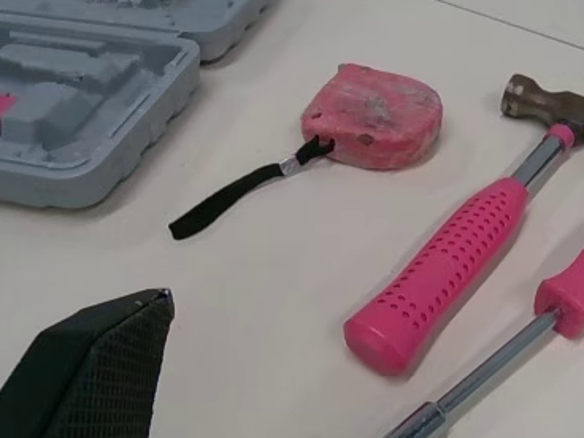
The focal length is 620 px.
Operator: Is the nut driver at (578, 295) out past 30 cm from the camera? Reply YES or NO.
Robot: NO.
Operator: In terms of depth, which comes first from the camera: the surface at (470, 156) or the surface at (257, 275)?
Robot: The surface at (257, 275).
Operator: what depth is the surface at (124, 353) at
[cm] A rough figure will do.
Robot: 8 cm.
Operator: The surface at (365, 121) farther than the surface at (503, 245) by? [cm] A rough figure will do.
Robot: 4 cm.
Operator: Give the depth of the surface at (454, 153) relative to the camera. [cm] A rough figure will do.
Robot: 27 cm.
Operator: Give me the depth of the surface at (176, 5). [cm] A rough figure will do.
Robot: 39 cm.
